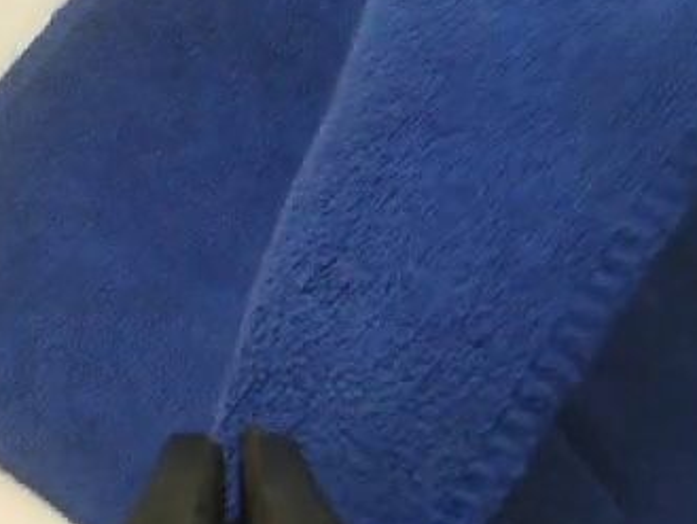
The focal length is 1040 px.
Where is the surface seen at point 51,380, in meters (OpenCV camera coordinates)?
(-0.084, 0.034, 0.288)

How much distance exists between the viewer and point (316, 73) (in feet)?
0.980

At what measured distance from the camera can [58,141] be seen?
0.292m

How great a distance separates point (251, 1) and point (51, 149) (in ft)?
0.235

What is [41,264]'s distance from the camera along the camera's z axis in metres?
0.289

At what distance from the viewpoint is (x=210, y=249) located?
294 millimetres

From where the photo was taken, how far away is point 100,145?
11.52 inches

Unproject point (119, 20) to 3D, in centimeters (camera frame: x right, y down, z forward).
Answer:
(-6.6, -7.0, 29.7)

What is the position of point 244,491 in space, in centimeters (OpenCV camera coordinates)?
(-1.0, 2.2, 10.0)

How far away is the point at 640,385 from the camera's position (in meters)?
0.302

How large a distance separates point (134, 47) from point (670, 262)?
6.38 inches

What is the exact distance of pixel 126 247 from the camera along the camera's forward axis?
0.958 feet

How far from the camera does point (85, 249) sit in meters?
0.291

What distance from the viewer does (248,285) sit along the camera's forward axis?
0.963 ft

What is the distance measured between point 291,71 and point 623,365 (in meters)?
0.123
